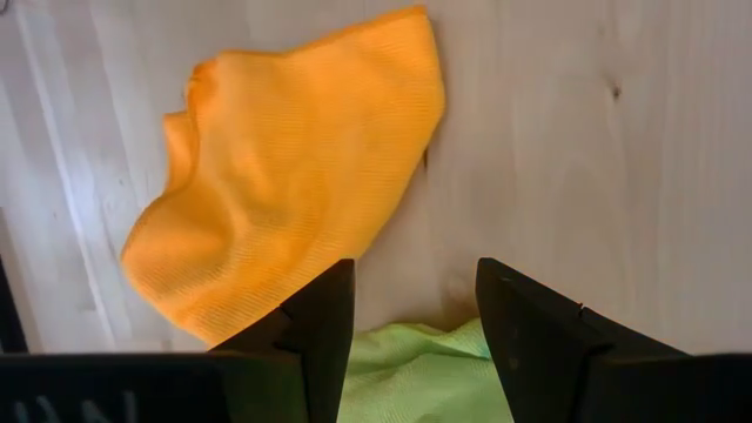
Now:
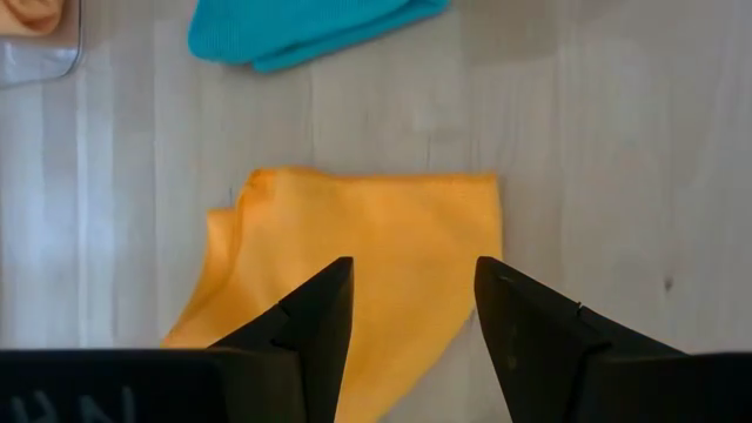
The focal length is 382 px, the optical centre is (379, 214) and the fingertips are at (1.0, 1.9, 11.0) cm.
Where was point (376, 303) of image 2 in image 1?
[328, 169]
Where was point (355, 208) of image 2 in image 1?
[295, 79]
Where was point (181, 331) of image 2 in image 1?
[148, 223]
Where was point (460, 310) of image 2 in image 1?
[409, 157]
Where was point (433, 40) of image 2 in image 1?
out of view
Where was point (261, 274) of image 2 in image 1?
[217, 165]
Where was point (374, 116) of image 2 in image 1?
out of view
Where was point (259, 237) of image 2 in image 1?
[213, 132]
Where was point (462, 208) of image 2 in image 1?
[397, 50]
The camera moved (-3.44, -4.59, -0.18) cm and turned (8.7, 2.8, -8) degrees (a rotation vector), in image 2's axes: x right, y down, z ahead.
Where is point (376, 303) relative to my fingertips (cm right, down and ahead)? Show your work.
Match in image 1: (328, 169)
Lens distortion: small
Without the rotation = (328, 169) rotated by (-8.7, -2.8, 8) degrees = (312, 219)
Shift in y = 219 - 303 = -84 px
Pixels from centre = 219 - 214 = 5 px
Depth = (focal length × move down - pixels from centre × move ahead) / shift = (382 × (-4.59) - 5 × (-0.18)) / (-84) = (-1753.38 - (-0.9)) / (-84) = -1752.48 / (-84) = 20.9 cm
Right of the camera = (x - centre x) × depth / focal length = (376 - 379) × 20.9 / 382 = -0.2 cm
Down from the camera = (y - centre y) × depth / focal length = (303 - 214) × 20.9 / 382 = 4.9 cm
Offset = (right, down, depth) - fingertips = (-0.2, 4.9, 20.9) - (1.0, 1.9, 11.0) = (-1.2, 3.0, 9.9) cm
Between the fingers? no
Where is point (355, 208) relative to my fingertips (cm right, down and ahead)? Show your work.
Match in image 1: (295, 79)
Lens distortion: small
Without the rotation = (295, 79) rotated by (-8.7, -2.8, 8) degrees = (294, 129)
Shift in y = 129 - 208 = -79 px
Pixels from centre = 129 - 214 = -85 px
Depth = (focal length × move down - pixels from centre × move ahead) / shift = (382 × (-4.59) - (-85) × (-0.18)) / (-79) = (-1753.38 - 15.3) / (-79) = -1768.68 / (-79) = 22.4 cm
Right of the camera = (x - centre x) × depth / focal length = (355 - 379) × 22.4 / 382 = -1.4 cm
Down from the camera = (y - centre y) × depth / focal length = (208 - 214) × 22.4 / 382 = -0.4 cm
Offset = (right, down, depth) - fingertips = (-1.4, -0.4, 22.4) - (1.0, 1.9, 11.0) = (-2.4, -2.3, 11.4) cm
Between the fingers? no
